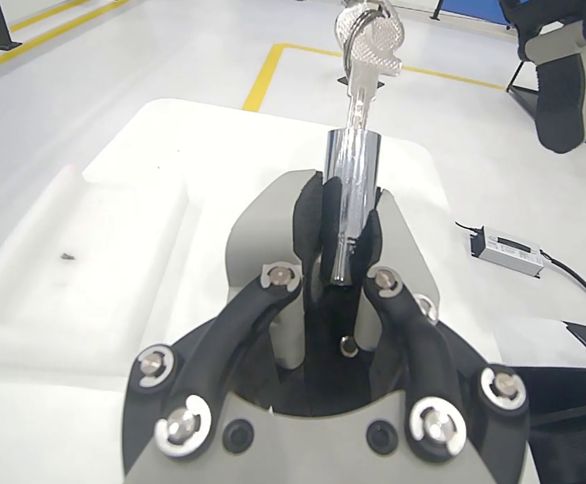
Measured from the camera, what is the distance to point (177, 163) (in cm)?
56.0

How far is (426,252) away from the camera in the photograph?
49.2 centimetres

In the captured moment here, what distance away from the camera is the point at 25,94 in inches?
69.50

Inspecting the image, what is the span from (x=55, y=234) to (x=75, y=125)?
1.549 m

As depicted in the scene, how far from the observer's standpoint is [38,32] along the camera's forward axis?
2306 mm

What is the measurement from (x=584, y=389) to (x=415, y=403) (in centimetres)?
89.5

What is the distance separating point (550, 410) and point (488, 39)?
4777mm

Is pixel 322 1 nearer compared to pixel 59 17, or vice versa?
pixel 59 17

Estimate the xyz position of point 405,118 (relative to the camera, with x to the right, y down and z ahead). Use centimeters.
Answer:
(76.6, -83.3, 217.0)

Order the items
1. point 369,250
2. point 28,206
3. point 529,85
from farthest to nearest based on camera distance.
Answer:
point 529,85 → point 28,206 → point 369,250

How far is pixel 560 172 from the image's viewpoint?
192.7 centimetres

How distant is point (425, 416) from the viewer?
64 millimetres

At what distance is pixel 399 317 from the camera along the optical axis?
0.081 metres

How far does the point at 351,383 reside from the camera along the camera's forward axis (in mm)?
113

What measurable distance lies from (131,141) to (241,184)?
217 millimetres

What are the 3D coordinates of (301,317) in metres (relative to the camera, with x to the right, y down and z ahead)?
(0.002, 0.021, 0.096)
